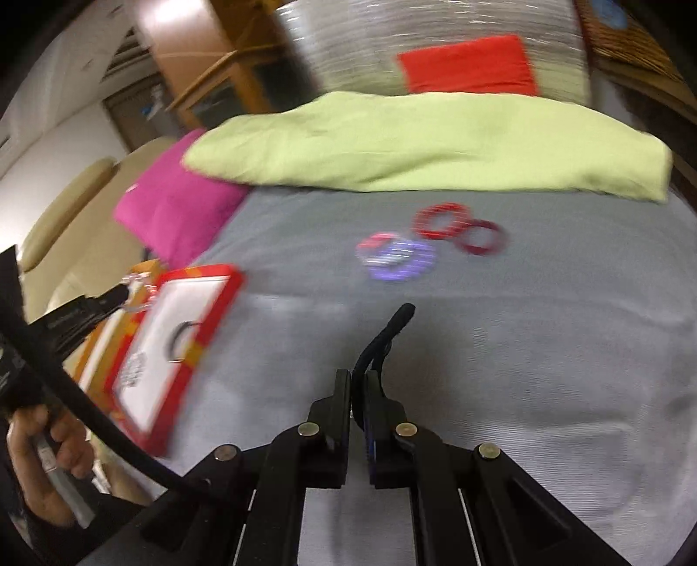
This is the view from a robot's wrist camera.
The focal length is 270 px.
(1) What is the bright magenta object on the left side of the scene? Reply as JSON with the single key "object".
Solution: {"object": "cushion"}
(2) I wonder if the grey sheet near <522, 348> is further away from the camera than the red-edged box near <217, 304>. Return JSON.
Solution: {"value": false}
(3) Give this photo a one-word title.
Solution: Robotics
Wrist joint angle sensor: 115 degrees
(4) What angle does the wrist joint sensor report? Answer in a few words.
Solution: 115 degrees
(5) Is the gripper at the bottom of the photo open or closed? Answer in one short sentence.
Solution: The gripper is closed on a thin black item.
